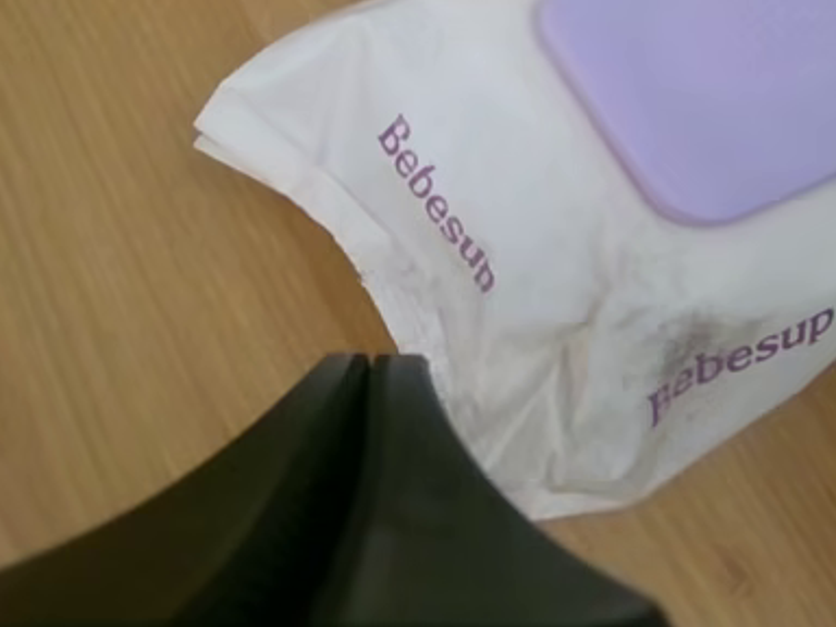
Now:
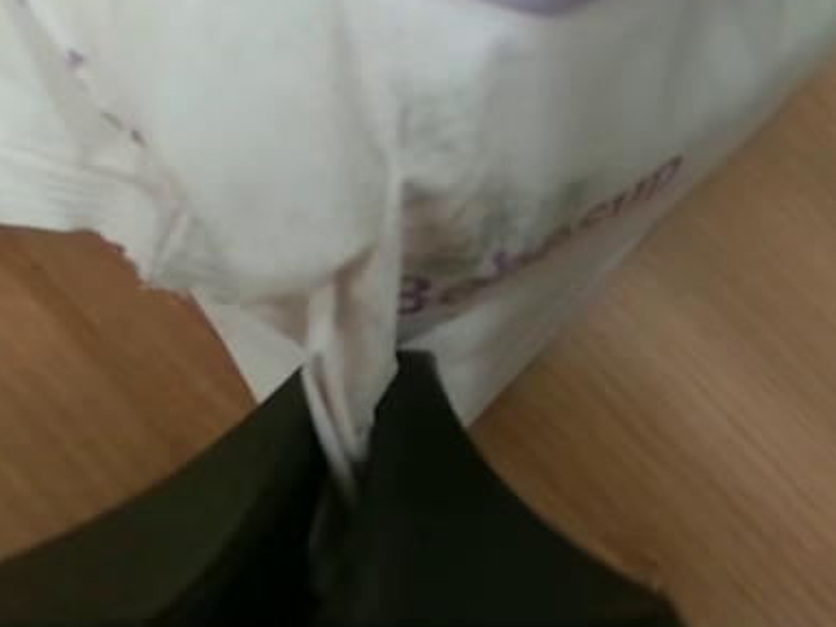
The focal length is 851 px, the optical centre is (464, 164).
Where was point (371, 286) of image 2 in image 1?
[595, 351]
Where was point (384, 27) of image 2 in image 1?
[630, 216]
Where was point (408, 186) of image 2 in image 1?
[626, 303]
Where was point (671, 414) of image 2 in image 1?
[784, 483]
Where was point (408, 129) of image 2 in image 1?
[632, 274]
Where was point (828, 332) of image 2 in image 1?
out of view
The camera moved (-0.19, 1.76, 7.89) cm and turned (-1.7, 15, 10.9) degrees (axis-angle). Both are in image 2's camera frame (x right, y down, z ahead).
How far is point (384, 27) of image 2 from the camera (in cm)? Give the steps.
In image 1: (630, 216)
Lens distortion: small
With the camera's turn undone = (630, 216) rotated by (1.7, -15, -10.9) degrees = (411, 179)
Parallax in y = 179 − 27 = 152 px
Pixels from centre = 179 − 164 = 15 px
Depth = (focal length × move down − pixels from centre × move ahead) ÷ parallax = (851 × 1.76 − 15 × 7.89) ÷ 152 = (1497.76 − 118.35) ÷ 152 = 1379.41 ÷ 152 = 9.1 cm
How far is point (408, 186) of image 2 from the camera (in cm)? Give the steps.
In image 1: (626, 303)
Lens distortion: small
With the camera's turn undone = (626, 303) rotated by (1.7, -15, -10.9) degrees = (423, 263)
Parallax in y = 263 − 186 = 77 px
Pixels from centre = 263 − 164 = 99 px
Depth = (focal length × move down − pixels from centre × move ahead) ÷ parallax = (851 × 1.76 − 99 × 7.89) ÷ 77 = (1497.76 − 781.11) ÷ 77 = 716.65 ÷ 77 = 9.3 cm
